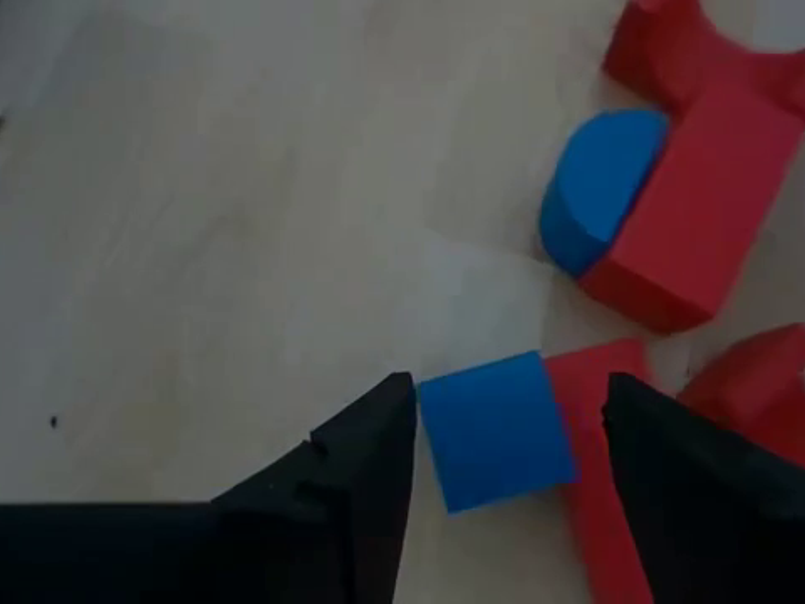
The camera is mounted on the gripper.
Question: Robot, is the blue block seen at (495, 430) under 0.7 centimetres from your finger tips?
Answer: No

